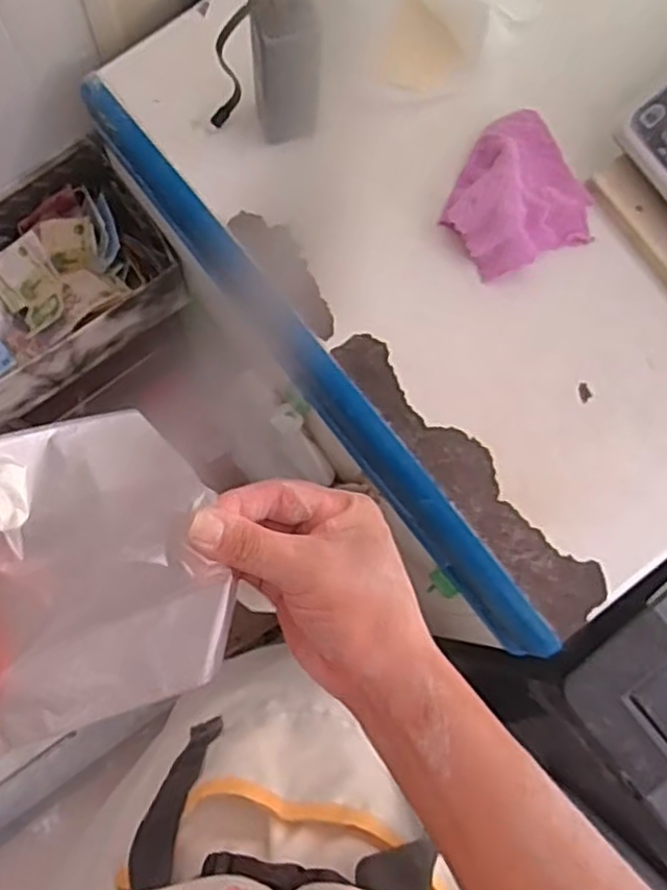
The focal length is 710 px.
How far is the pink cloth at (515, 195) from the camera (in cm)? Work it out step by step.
Opposite edges: (504, 116), (582, 245)
Physical size ≈ 13.5 cm
Size in the image = √((582 - 504)² + (245 - 116)²) = 151 px
Depth = focal length × physical size / size in the image = 710 × 13.5 / 151 = 63.5 cm
